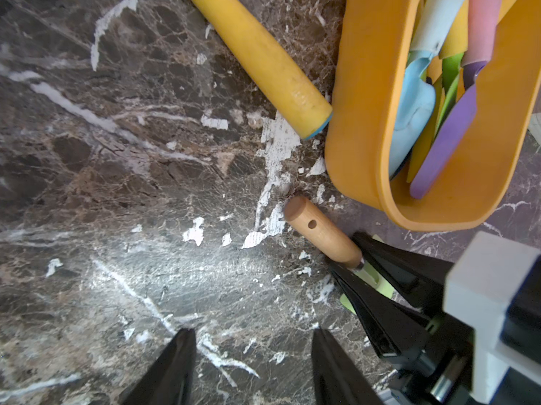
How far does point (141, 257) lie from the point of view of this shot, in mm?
149 millimeters
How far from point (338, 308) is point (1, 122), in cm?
27.9 centimeters
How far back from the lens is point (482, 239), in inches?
4.9 inches
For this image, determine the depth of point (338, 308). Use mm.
251 millimeters
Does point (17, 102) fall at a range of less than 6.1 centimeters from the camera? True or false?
False
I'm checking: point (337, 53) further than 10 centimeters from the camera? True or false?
True
